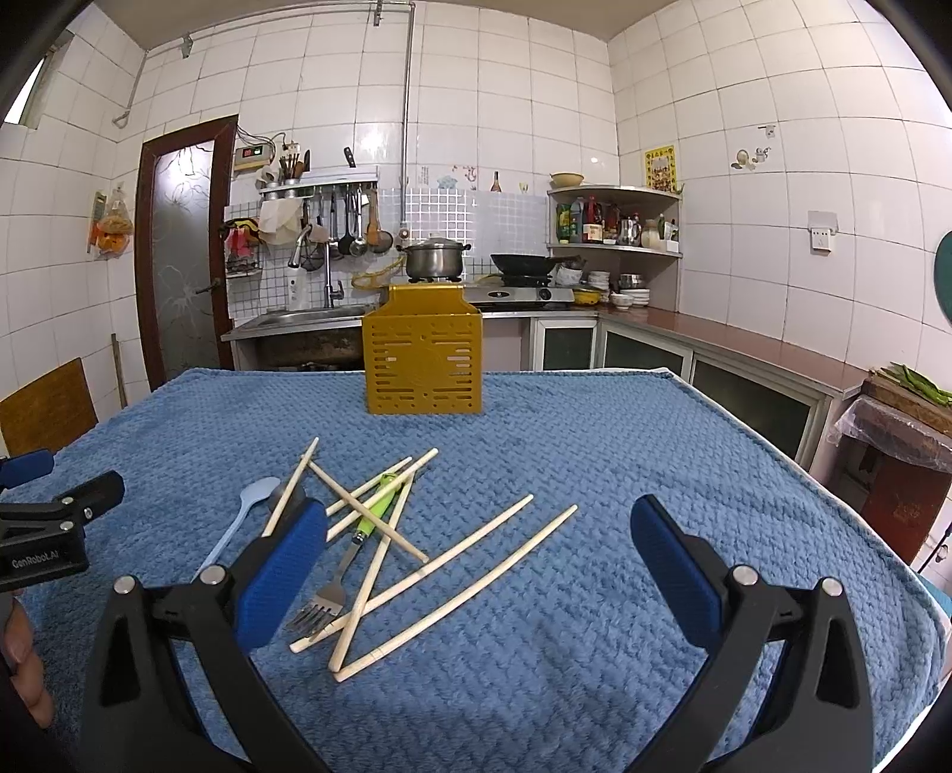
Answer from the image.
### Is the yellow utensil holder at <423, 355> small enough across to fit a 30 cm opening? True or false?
true

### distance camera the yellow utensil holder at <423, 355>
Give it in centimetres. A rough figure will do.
44 cm

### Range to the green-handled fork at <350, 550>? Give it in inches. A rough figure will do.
9 in

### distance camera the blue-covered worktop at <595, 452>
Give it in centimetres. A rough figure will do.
38 cm

